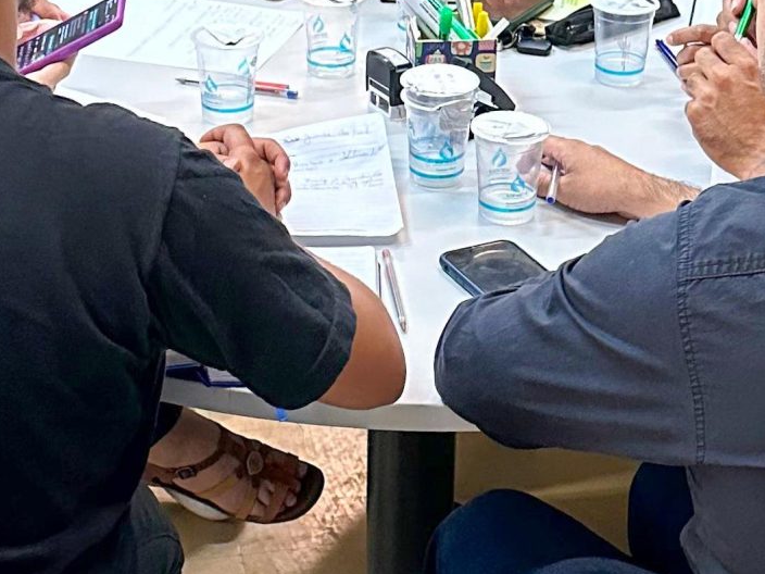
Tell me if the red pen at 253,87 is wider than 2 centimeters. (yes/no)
No.
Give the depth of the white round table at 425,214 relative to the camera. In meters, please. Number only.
2.208
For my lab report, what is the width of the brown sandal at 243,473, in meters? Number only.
0.082
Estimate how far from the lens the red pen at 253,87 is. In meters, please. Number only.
2.396
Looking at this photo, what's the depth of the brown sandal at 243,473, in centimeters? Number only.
263.2
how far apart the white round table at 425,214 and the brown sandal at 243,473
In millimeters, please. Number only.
534
